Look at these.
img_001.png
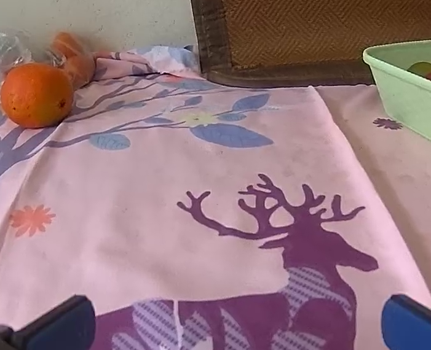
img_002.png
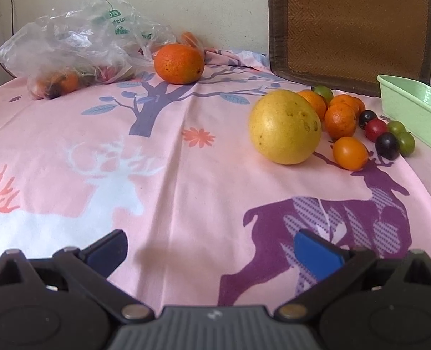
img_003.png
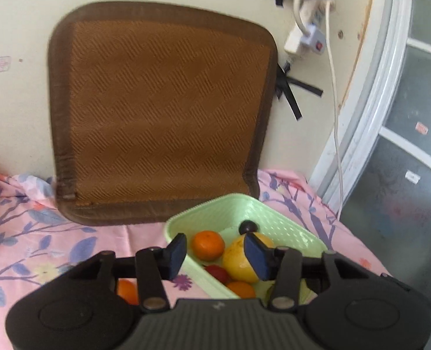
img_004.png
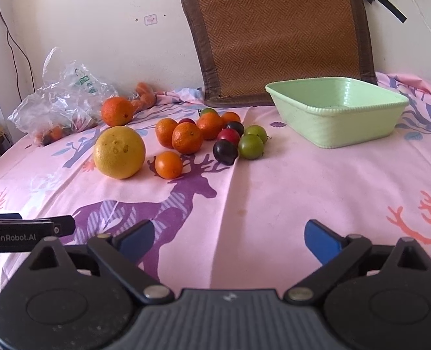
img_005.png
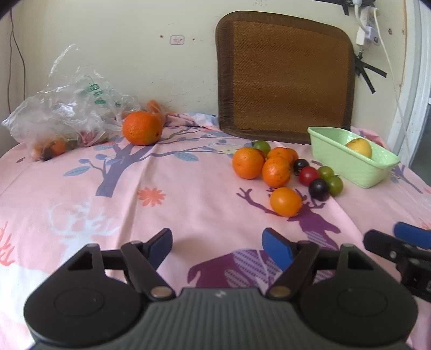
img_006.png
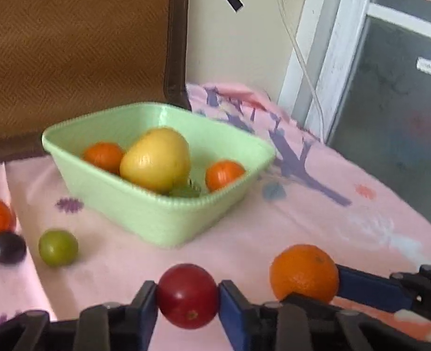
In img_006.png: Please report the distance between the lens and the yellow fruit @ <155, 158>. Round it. 11 inches.
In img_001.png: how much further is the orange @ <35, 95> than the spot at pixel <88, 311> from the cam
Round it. 10 inches.
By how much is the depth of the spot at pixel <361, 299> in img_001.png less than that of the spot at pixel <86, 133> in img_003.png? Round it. 3 inches.
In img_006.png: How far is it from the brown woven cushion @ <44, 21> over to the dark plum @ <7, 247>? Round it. 12 inches.
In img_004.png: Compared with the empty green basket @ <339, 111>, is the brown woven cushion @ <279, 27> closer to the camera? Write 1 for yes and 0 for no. 0
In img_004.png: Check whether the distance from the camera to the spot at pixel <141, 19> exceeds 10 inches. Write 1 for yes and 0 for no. 1
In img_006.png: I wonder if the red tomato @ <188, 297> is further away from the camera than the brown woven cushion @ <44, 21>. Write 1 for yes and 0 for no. 0
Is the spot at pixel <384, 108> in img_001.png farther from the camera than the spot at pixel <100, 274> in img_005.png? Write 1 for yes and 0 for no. 1
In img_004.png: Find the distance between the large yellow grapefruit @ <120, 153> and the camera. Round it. 10 inches.
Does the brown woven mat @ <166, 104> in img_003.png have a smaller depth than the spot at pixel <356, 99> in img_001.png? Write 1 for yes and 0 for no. 1
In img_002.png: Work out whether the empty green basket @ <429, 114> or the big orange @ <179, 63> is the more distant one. The big orange.
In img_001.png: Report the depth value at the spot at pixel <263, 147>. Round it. 13 inches.
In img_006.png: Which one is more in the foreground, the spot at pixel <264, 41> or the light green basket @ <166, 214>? The light green basket @ <166, 214>.
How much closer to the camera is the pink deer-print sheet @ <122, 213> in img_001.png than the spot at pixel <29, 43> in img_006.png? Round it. 3 inches.
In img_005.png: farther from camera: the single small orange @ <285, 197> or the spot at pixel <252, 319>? The single small orange @ <285, 197>.
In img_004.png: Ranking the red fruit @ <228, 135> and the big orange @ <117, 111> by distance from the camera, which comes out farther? The big orange.
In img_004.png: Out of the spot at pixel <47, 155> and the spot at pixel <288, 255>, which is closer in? The spot at pixel <288, 255>.
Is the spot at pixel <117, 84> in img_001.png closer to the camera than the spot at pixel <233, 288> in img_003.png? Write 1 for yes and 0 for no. 0
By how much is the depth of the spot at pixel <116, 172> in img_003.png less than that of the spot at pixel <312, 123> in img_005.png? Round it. 6 inches.
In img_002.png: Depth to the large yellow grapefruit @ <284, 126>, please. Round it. 8 inches.
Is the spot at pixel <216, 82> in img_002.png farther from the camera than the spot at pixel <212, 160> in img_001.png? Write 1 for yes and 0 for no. 1
